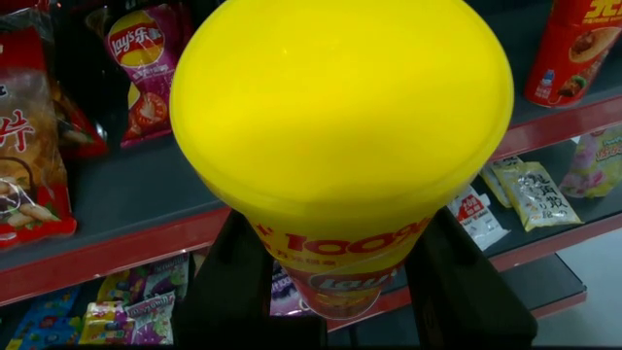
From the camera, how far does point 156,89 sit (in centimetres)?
43.2

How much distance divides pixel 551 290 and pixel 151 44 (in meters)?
1.33

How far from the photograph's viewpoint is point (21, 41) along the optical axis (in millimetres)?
405

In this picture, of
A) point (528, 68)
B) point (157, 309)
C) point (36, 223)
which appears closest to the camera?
point (36, 223)

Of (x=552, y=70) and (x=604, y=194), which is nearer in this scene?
(x=552, y=70)

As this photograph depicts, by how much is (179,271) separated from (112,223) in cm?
45.3

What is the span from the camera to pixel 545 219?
0.75m

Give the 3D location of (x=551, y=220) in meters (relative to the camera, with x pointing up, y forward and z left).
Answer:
(-0.090, 0.746, -0.566)

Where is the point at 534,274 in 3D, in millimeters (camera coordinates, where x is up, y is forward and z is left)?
(-324, 1108, -779)

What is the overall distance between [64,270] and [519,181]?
0.95 metres

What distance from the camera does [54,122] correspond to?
1.362ft

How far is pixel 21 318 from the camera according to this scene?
2.427ft

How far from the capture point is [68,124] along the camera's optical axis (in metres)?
0.45

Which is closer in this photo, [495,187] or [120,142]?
[120,142]

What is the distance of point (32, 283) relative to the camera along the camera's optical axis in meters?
0.35

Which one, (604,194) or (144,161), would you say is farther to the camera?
(604,194)

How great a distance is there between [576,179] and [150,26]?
95.5 cm

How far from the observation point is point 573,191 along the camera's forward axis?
79.6 centimetres

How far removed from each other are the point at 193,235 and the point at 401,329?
856mm

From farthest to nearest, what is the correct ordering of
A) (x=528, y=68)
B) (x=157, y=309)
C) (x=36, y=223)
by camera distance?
(x=157, y=309)
(x=528, y=68)
(x=36, y=223)

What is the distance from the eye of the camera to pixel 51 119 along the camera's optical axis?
406mm

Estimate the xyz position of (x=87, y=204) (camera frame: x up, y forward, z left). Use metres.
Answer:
(-0.028, 0.392, 0.278)

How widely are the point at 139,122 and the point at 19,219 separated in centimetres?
17.6
